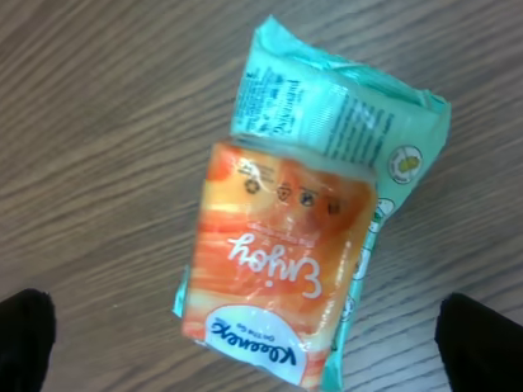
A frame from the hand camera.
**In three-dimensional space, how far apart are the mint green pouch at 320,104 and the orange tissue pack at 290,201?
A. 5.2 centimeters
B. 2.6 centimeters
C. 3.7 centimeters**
C. 3.7 centimeters

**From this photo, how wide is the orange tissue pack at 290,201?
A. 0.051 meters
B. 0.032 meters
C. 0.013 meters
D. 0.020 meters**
A. 0.051 meters

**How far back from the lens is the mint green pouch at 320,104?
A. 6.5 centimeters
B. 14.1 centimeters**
B. 14.1 centimeters

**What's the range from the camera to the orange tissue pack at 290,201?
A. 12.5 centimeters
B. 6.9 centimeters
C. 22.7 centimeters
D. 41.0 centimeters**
A. 12.5 centimeters

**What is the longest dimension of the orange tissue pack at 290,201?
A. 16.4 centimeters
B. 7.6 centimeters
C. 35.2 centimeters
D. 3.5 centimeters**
B. 7.6 centimeters

